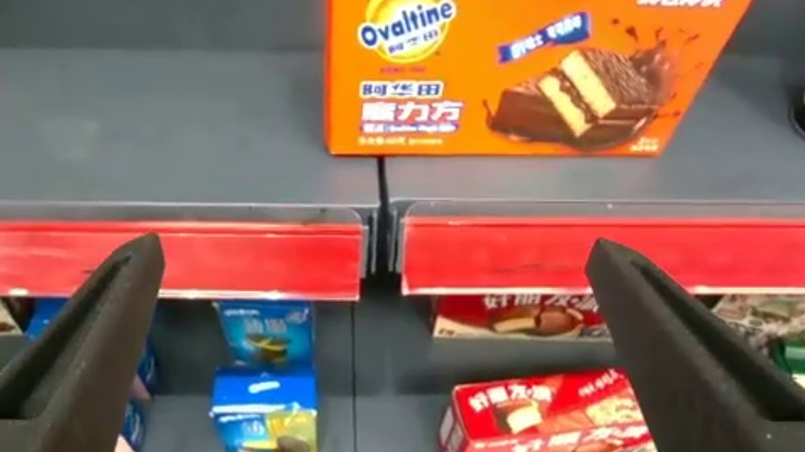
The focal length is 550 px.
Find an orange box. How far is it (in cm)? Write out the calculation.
Pixel: (499, 60)
Endpoints: (327, 60), (714, 60)
Apparent span = 714 − 327 = 387 px
Real span ≈ 17.7 cm
Depth = focal length × real span / apparent span = 550 × 17.7 / 387 = 25.2 cm
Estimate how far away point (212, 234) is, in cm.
28.6
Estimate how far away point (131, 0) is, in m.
0.407
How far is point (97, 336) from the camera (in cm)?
9.1
